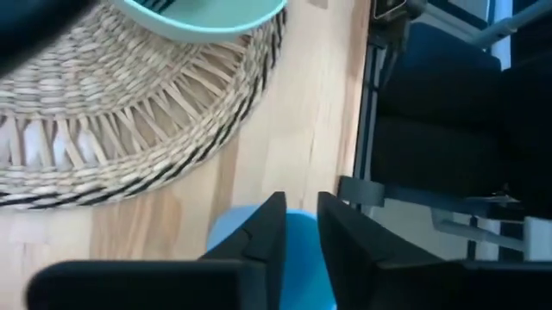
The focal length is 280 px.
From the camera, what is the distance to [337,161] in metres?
0.294

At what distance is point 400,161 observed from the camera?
693mm

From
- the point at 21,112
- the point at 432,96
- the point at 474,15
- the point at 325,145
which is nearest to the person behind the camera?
the point at 21,112

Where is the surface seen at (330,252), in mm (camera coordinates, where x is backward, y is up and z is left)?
(-87, -30, -17)

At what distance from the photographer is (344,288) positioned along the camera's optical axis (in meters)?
0.076

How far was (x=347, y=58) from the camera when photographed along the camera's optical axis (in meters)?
0.303

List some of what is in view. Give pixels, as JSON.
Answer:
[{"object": "blue cup", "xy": [297, 250]}]

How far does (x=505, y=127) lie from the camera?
712 mm

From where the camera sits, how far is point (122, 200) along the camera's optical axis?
21.7cm

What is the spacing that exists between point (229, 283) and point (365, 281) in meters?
0.040

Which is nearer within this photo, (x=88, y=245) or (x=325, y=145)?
(x=88, y=245)

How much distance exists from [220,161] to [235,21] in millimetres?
114

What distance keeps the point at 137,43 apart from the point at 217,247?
0.706 feet

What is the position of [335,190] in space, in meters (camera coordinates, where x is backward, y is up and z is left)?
(-0.293, -0.035, -0.060)

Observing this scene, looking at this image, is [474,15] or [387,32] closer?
[387,32]

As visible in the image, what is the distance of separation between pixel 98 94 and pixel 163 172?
76mm

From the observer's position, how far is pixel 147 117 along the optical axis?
0.222m

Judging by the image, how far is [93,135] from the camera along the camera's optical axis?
0.681 ft
